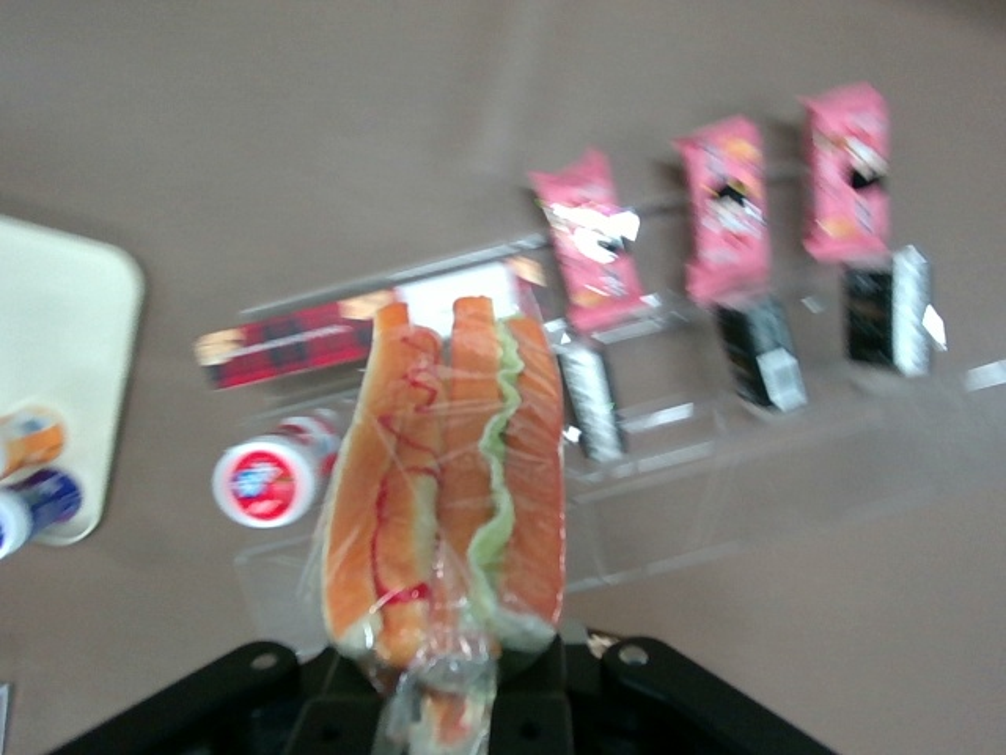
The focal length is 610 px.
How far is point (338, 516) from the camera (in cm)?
11.9
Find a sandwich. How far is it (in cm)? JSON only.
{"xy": [447, 480], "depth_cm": 12.5}
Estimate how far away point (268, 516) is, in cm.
36.8
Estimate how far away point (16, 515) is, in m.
0.461
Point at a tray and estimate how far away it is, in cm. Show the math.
Pixel: (63, 331)
Edge pixels: (72, 236), (72, 543)
Apparent span = 543 - 236 = 307 px
Actual span ≈ 27.0 cm
Distance = focal length · actual span / apparent span = 610 · 27.0 / 307 = 53.6 cm
